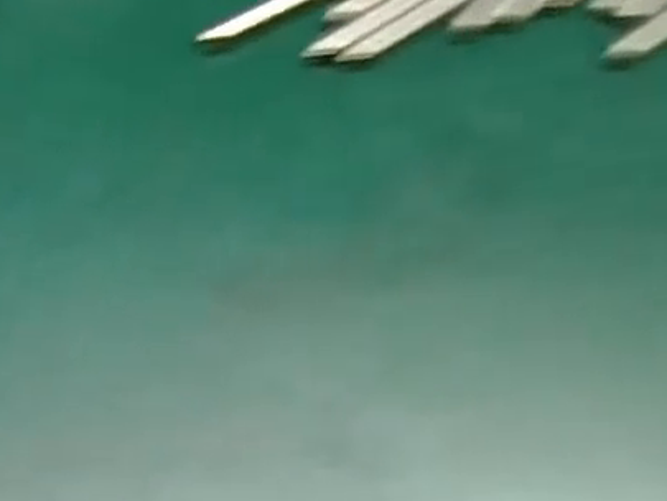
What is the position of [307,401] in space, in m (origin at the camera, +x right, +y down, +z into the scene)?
(-0.008, 0.042, 0.300)

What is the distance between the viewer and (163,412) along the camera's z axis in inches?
11.44

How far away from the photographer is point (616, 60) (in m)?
0.373

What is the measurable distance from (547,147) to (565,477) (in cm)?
10.6

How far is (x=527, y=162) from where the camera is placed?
1.144ft

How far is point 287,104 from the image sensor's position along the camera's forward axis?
34.8cm

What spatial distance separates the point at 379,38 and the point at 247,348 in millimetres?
118

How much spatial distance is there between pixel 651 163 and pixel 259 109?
4.82 inches

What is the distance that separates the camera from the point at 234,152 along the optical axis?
0.336 meters

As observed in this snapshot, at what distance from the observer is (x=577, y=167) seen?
1.159 feet

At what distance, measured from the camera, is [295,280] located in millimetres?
316

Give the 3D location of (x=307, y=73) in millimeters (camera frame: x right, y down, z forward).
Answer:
(-9, -58, 355)

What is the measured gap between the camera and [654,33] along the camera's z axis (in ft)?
1.244

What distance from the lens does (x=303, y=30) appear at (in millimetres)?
362

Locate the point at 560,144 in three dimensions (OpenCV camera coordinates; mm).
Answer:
(69, -33, 355)

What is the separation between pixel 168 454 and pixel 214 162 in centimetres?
9.5
